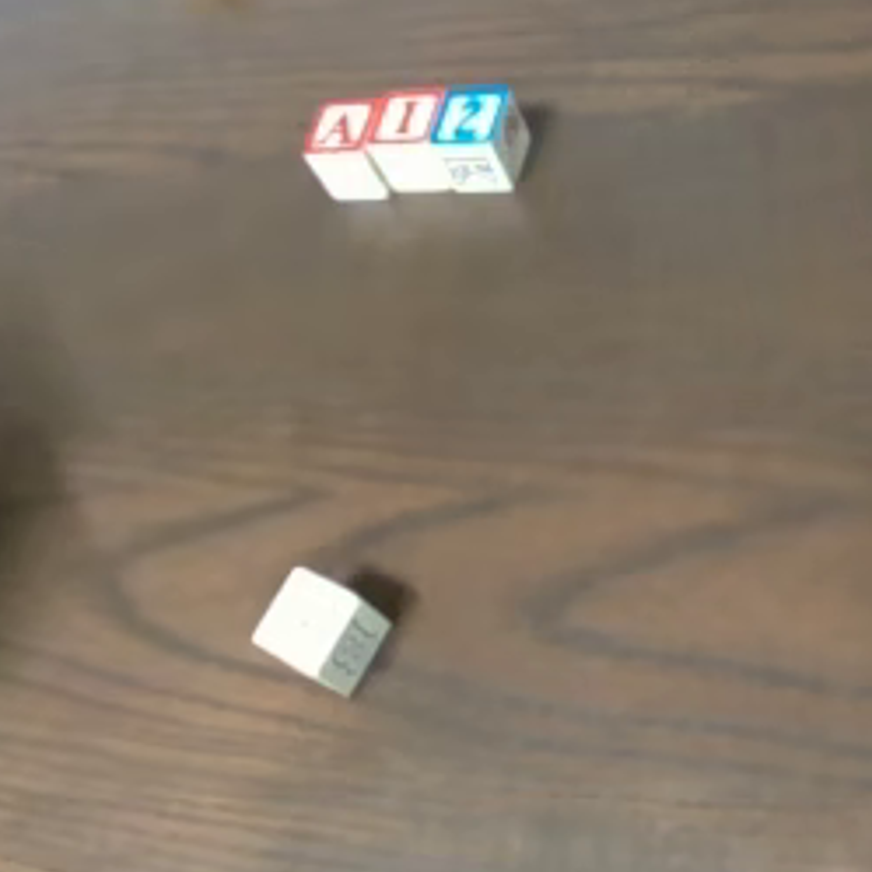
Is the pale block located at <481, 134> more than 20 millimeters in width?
Yep
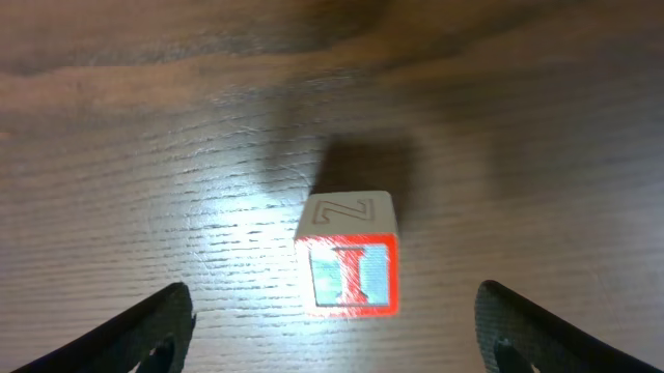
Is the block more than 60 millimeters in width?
Nope
